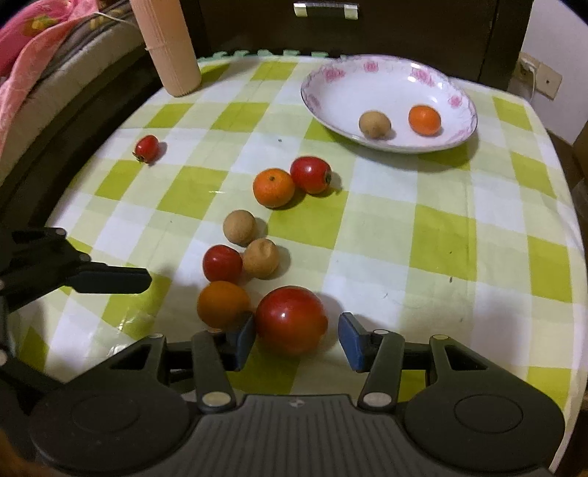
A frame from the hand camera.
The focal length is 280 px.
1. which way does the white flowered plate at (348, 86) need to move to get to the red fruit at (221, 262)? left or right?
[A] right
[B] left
[B]
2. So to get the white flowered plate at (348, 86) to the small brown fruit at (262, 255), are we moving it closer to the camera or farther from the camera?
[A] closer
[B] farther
[A]
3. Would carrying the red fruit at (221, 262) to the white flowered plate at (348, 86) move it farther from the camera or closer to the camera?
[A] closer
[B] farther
[B]
